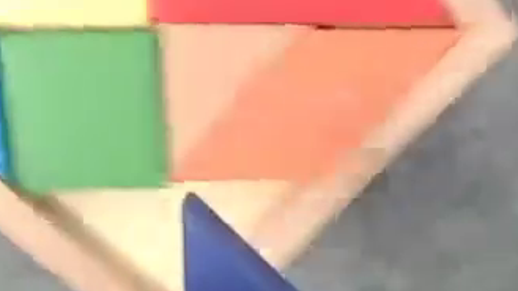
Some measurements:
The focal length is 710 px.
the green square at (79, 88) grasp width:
3.6cm.
